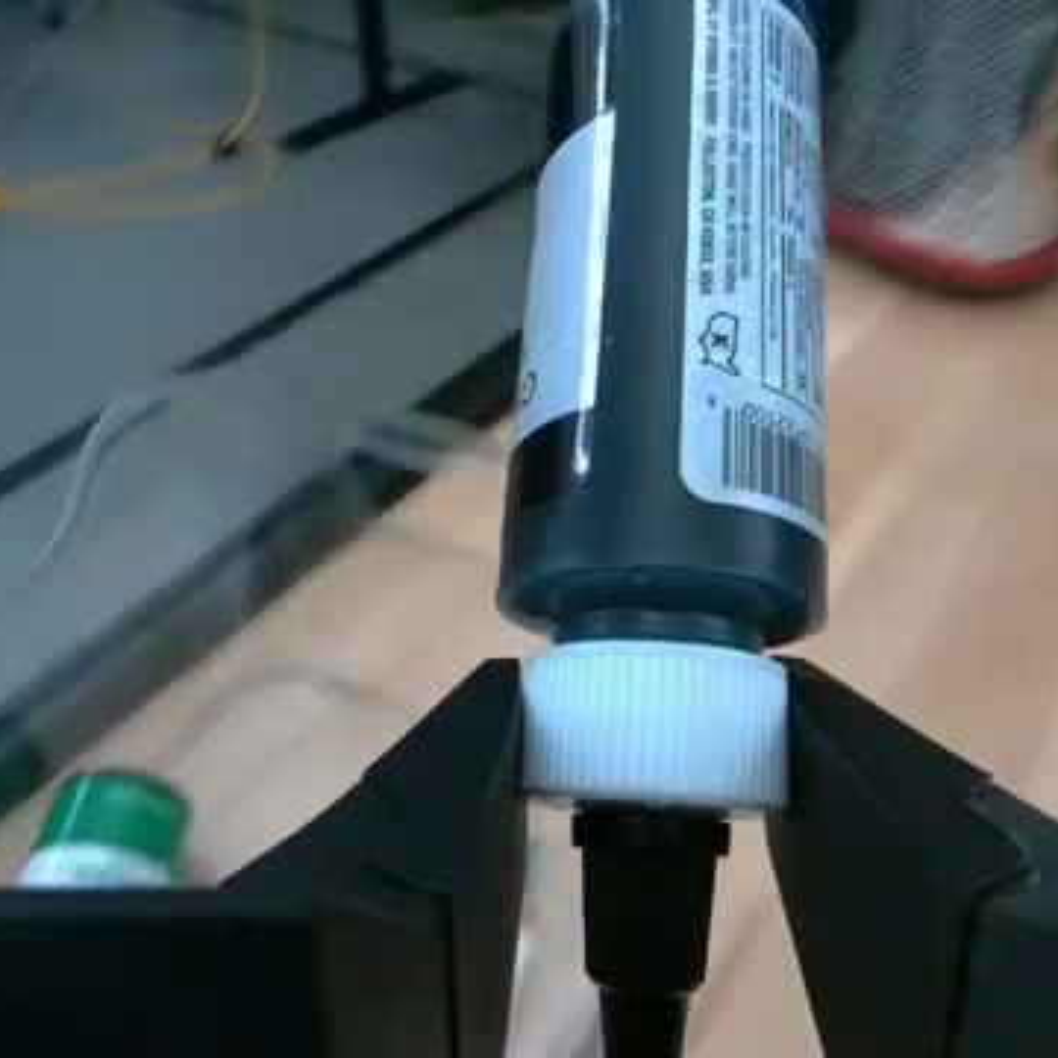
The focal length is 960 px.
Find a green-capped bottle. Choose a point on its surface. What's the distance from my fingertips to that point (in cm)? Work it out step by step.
Where the fingertips would meet: at (643, 705), depth ≈ 11.0 cm
Green-capped bottle: at (89, 830), depth ≈ 24.3 cm
Forward = object depth - fingertip depth = 24.3 - 11.0 = 13.3 cm
Right of the fingertips ≈ -13.0 cm
Down from the fingertips ≈ 5.6 cm
Total distance = √(forward² + right² + down²) = √(13.3² + (-13.0)² + 5.6²) = 19.4 cm
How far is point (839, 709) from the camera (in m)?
0.090
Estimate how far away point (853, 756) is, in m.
0.080
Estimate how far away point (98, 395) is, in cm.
186.8
